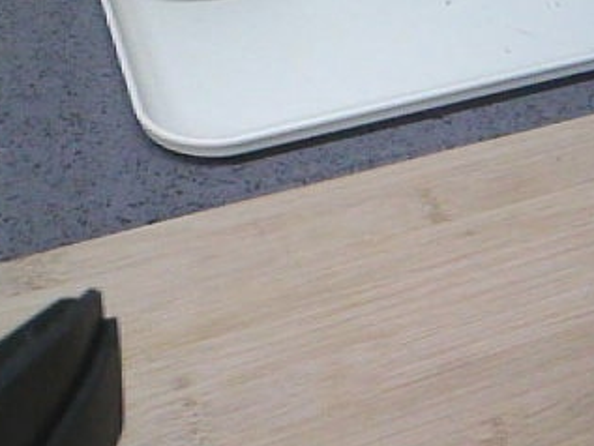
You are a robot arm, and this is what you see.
Input: How much deeper does point <426, 53> sit in the image than point <484, 328>? In centimetres, please. A rough figure will do. Spell it out.
Output: Twelve centimetres
Input: When you look at this photo, can you tell me which of the two, point <323, 60> or point <17, 212>, is positioned farther away from the camera that took it?
Output: Point <323, 60>
Input: Please report the distance between the lens and point <30, 270>. In centimetres, please. A rough figure will do. Spell it out.
Output: Thirty-one centimetres
